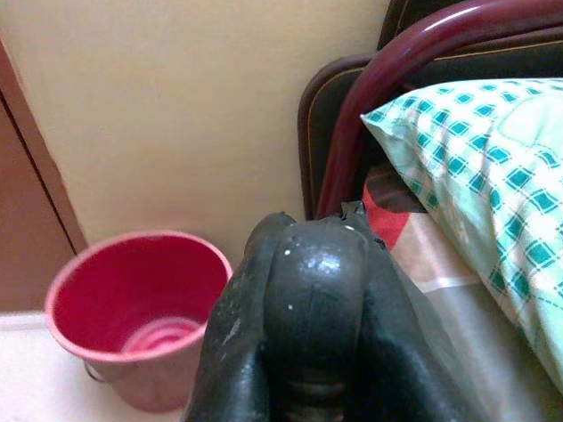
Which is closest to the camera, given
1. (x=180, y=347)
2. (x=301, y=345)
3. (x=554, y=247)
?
(x=301, y=345)

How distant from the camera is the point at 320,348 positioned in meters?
0.058

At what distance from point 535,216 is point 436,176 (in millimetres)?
99

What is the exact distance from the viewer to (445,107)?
1.142 ft

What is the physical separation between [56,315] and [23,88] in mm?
351

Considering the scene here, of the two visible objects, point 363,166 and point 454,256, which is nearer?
point 454,256

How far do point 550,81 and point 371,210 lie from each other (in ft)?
0.719

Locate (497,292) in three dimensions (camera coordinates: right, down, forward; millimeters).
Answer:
(160, 60, 267)

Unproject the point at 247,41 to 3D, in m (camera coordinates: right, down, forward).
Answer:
(-0.047, -0.235, 0.498)

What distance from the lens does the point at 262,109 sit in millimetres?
563

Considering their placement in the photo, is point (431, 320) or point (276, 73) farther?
point (276, 73)

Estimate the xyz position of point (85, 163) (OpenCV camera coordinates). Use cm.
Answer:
(-33.1, -8.1, 61.1)

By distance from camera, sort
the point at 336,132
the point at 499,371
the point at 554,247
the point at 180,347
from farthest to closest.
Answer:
the point at 180,347 → the point at 336,132 → the point at 499,371 → the point at 554,247

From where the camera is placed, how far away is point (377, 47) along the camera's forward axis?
51.4 centimetres

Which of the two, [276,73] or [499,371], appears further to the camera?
[276,73]

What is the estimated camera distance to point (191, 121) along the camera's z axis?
0.569 m

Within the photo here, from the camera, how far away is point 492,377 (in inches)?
10.40

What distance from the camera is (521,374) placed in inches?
9.95

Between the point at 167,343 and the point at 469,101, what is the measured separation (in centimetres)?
74.9

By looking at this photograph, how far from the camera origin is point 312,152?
0.564 m

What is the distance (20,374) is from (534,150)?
0.988m

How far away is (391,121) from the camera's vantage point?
0.401 meters

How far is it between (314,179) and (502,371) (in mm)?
388
